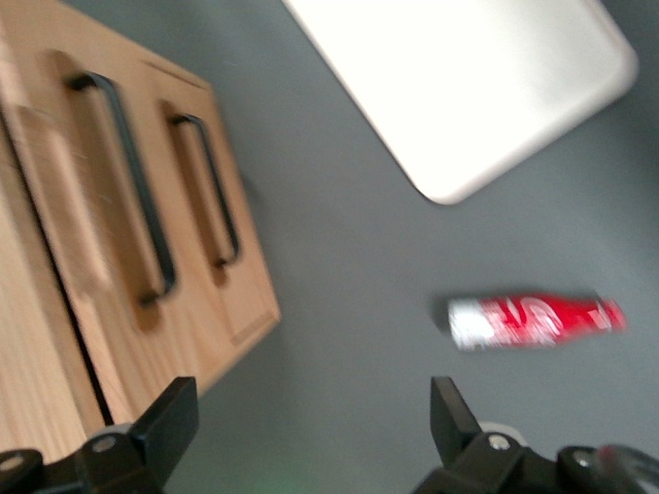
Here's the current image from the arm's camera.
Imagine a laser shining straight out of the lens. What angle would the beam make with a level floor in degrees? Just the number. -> 75
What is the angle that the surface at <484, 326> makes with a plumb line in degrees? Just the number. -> 82
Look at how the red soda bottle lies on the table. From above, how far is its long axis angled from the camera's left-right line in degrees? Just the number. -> 5
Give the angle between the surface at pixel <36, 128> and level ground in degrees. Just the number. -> 78
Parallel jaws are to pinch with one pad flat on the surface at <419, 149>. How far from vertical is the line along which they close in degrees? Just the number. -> 1
